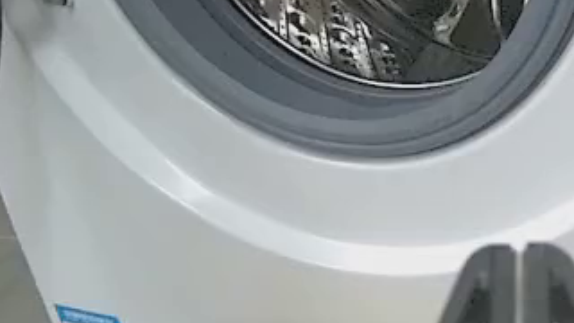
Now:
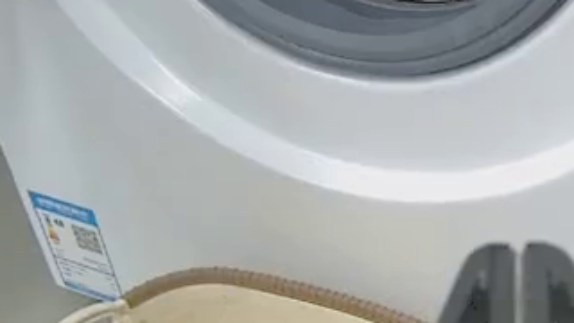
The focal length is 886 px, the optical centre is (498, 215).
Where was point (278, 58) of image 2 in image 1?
[287, 151]
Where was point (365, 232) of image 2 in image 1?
[380, 310]
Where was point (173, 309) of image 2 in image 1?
out of view
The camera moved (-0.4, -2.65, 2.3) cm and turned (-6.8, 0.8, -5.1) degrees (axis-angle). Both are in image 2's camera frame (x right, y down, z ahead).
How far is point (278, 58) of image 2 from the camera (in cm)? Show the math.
Same point in image 1: (287, 151)
Lens distortion: small
With the camera's turn undone = (287, 151) rotated by (6.8, -0.8, 5.1) degrees = (282, 24)
Parallax in y = 24 - 58 = -34 px
Pixels from centre = 24 - 215 = -191 px
Depth = (focal length · move down - pixels from centre · move ahead) / parallax = (886 · (-2.65) - (-191) · 2.3) / (-34) = (-2347.9 - (-439.3)) / (-34) = -1908.6 / (-34) = 56.1 cm
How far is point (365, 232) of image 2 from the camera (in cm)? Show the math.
Same point in image 1: (380, 310)
Lens distortion: small
With the camera's turn undone = (380, 310) rotated by (6.8, -0.8, 5.1) degrees = (365, 193)
Parallax in y = 193 - 232 = -39 px
Pixels from centre = 193 - 215 = -22 px
Depth = (focal length · move down - pixels from centre · move ahead) / parallax = (886 · (-2.65) - (-22) · 2.3) / (-39) = (-2347.9 - (-50.6)) / (-39) = -2297.3 / (-39) = 58.9 cm
